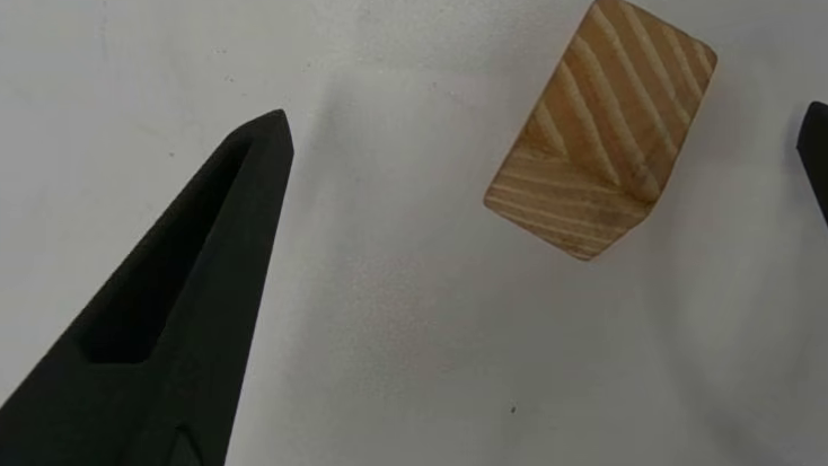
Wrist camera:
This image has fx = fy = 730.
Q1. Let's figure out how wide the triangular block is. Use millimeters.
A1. 25 mm.

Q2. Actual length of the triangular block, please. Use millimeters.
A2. 47 mm.

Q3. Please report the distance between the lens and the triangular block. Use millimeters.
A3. 120 mm.

